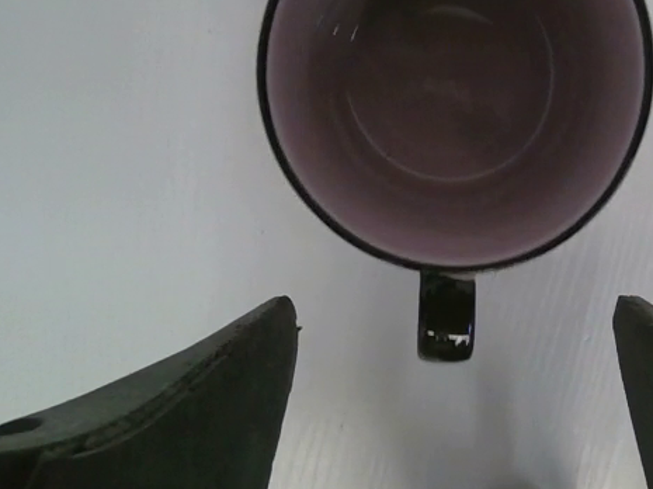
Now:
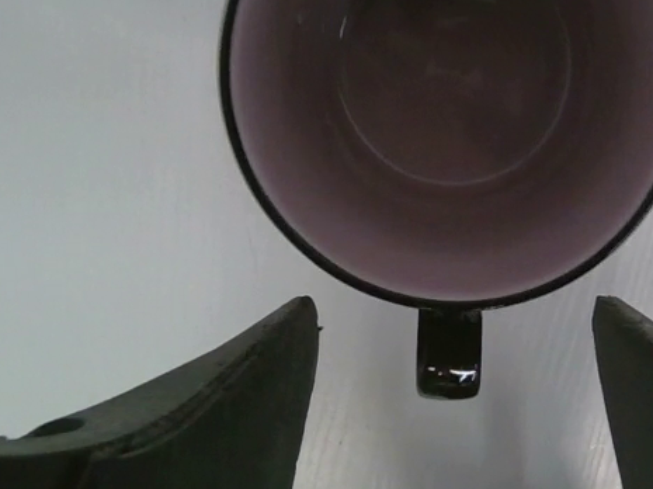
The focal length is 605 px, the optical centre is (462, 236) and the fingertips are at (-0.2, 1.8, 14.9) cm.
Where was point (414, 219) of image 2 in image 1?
[415, 207]
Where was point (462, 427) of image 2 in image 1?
[455, 412]
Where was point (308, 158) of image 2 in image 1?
[324, 148]
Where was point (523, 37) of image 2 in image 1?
[511, 51]
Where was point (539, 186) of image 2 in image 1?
[526, 179]
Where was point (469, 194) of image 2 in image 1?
[463, 189]
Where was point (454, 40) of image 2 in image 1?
[450, 52]
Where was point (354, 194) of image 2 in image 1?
[362, 184]
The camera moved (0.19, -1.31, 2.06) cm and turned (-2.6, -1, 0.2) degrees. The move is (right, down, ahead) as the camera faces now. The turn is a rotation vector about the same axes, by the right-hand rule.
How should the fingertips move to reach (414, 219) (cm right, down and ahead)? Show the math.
In image 1: (415, 207)
Lens distortion: small
With the camera's turn undone = (415, 207) rotated by (2.6, 1, -0.2) degrees = (425, 180)
Shift in y = 180 − 219 = -39 px
Pixels from centre = 180 − 236 = -56 px
Depth = (focal length × move down − pixels from centre × move ahead) / shift = (605 × (-1.31) − (-56) × 2.06) / (-39) = (-792.55 − (-115.36)) / (-39) = -677.19 / (-39) = 17.4 cm
Right of the camera = (x − centre x) × depth / focal length = (414 − 462) × 17.4 / 605 = -1.4 cm
Down from the camera = (y − centre y) × depth / focal length = (219 − 236) × 17.4 / 605 = -0.5 cm
From the fingertips = (right, down, depth) − fingertips = (-1.4, -0.5, 17.4) − (-0.2, 1.8, 14.9) = (-1.2, -2.3, 2.5) cm
Between the fingers? no
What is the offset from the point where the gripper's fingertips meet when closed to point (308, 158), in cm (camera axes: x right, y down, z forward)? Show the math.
In image 1: (324, 148)
Lens distortion: small
With the camera's turn undone = (324, 148) rotated by (2.6, 1, -0.2) degrees = (334, 121)
Shift in y = 121 − 158 = -37 px
Pixels from centre = 121 − 236 = -115 px
Depth = (focal length × move down − pixels from centre × move ahead) / shift = (605 × (-1.31) − (-115) × 2.06) / (-37) = (-792.55 − (-236.9)) / (-37) = -555.65 / (-37) = 15.0 cm
Right of the camera = (x − centre x) × depth / focal length = (308 − 462) × 15.0 / 605 = -3.8 cm
Down from the camera = (y − centre y) × depth / focal length = (158 − 236) × 15.0 / 605 = -1.9 cm
From the fingertips = (right, down, depth) − fingertips = (-3.8, -1.9, 15.0) − (-0.2, 1.8, 14.9) = (-3.6, -3.7, 0.1) cm
Between the fingers? no
